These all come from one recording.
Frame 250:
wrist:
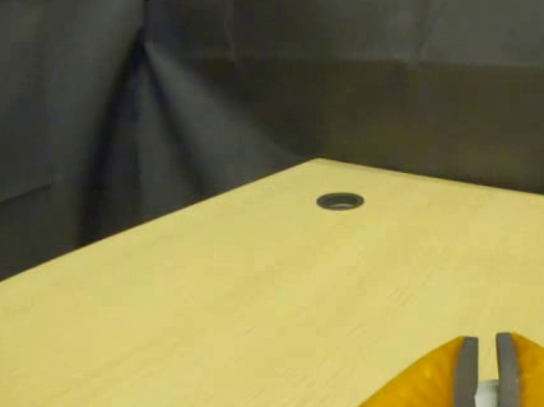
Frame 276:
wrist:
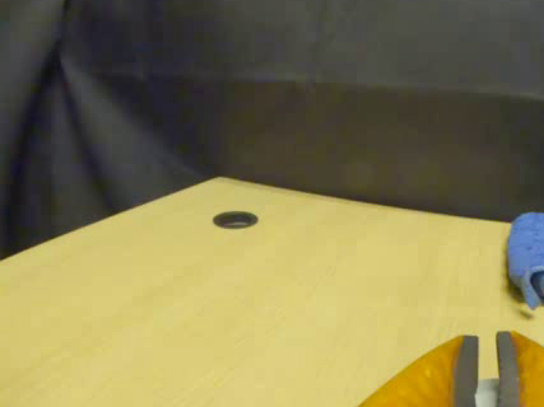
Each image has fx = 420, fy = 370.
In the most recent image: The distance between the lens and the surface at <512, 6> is 402 millimeters.
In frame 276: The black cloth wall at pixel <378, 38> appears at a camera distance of 504 millimeters.
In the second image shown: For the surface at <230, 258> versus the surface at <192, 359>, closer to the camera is the surface at <192, 359>.
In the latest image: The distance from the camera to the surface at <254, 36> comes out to 584 millimeters.
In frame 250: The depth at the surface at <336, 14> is 557 millimeters.
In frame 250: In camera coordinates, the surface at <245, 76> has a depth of 700 millimeters.
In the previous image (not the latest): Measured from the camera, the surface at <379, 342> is 254 millimeters away.
